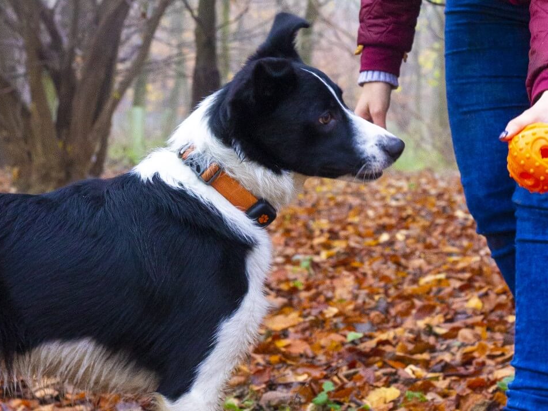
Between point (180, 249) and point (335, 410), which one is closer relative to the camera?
point (180, 249)

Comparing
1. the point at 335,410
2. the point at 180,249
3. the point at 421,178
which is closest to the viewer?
the point at 180,249

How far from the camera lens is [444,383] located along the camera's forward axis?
3345 mm

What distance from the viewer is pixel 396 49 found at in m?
2.75

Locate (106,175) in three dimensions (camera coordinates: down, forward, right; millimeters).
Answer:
(-618, 13036, -3416)

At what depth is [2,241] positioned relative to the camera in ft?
7.84

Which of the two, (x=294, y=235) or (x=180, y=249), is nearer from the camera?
(x=180, y=249)

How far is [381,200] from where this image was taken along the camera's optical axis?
927 centimetres

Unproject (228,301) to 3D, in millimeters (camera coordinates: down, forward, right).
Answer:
(357, 2373, -167)

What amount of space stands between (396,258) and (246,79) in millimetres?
3819

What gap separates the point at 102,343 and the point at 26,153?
5434mm

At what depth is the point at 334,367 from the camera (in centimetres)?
372

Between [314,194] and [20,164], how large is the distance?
4.64 metres

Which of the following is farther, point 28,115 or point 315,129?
point 28,115

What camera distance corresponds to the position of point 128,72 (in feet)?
24.0

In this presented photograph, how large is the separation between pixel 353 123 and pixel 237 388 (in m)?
1.69

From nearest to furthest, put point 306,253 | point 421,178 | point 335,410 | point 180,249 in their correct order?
1. point 180,249
2. point 335,410
3. point 306,253
4. point 421,178

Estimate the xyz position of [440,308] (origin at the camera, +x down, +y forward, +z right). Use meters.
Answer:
(0.74, 4.60, 1.20)

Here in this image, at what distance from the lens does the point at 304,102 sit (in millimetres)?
2684

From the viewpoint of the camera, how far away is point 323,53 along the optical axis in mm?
21798

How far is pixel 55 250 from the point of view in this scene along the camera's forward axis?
2400 millimetres

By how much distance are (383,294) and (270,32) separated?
2667mm

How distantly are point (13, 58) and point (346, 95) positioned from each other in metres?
11.6
